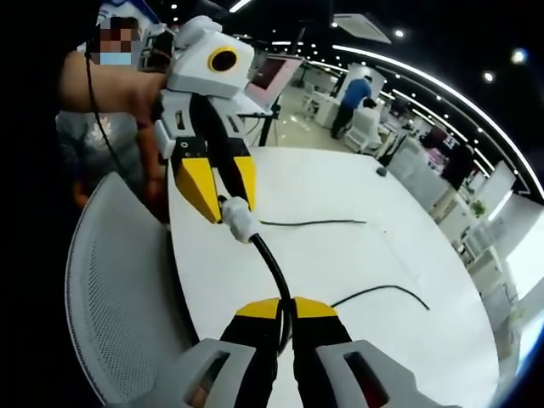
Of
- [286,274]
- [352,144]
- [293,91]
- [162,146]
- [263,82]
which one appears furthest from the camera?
[293,91]

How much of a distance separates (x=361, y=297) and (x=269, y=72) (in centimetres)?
82.6

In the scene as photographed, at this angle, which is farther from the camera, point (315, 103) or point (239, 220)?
point (315, 103)

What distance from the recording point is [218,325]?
0.237 meters

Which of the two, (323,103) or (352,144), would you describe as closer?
(352,144)

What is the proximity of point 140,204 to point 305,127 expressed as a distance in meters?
3.655

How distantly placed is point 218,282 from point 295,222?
24.1 cm

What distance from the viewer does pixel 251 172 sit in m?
0.148

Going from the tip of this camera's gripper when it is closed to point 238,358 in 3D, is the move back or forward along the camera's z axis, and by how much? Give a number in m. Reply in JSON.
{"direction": "back", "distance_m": 0.080}

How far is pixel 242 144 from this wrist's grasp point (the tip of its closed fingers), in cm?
13.1

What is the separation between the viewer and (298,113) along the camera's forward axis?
4.079 meters

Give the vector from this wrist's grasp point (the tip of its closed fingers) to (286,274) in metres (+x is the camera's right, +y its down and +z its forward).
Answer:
(0.010, 0.065, 0.220)

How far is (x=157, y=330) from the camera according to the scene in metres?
0.180

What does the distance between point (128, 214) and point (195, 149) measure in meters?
0.235

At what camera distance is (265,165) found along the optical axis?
59.6cm

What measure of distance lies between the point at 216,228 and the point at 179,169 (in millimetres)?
274

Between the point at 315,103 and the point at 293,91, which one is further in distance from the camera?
the point at 293,91

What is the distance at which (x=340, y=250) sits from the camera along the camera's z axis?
16.92 inches

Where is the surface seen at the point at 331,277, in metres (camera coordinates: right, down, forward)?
(0.112, 0.147, 0.366)

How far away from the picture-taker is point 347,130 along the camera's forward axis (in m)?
3.097

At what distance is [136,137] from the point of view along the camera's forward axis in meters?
0.483

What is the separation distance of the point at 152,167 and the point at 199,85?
65.6 centimetres

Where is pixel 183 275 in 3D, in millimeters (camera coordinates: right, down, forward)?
(-175, 117, 276)

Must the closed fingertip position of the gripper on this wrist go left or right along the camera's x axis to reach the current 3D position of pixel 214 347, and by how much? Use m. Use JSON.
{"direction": "left", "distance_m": 0.028}

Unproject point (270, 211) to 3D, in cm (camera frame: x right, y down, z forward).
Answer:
(-2.3, 0.1, 45.3)

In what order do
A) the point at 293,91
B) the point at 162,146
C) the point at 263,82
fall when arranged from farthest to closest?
1. the point at 293,91
2. the point at 263,82
3. the point at 162,146

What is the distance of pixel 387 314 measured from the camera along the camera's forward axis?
325 mm
